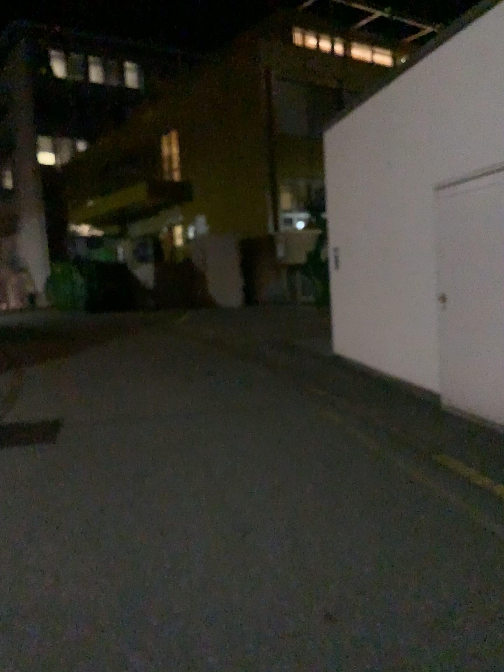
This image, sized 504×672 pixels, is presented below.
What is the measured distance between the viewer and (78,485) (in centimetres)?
386

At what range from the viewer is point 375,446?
454 cm

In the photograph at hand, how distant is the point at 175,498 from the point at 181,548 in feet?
2.12

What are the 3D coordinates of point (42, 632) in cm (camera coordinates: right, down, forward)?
(-86, 125, 234)

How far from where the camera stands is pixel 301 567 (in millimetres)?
2783

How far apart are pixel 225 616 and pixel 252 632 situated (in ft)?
0.50

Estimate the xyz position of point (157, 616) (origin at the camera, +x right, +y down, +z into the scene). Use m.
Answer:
(-0.40, 1.23, 2.43)

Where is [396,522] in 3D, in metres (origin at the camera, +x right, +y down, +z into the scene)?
(0.83, 1.10, 3.24)

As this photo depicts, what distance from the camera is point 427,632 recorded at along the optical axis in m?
2.28

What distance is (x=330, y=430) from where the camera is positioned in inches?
196

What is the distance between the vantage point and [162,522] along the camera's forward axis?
3295 mm

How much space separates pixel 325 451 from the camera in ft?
14.6

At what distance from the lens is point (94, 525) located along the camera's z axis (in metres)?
3.27

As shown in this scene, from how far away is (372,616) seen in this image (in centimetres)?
238

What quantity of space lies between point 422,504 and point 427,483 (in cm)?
34
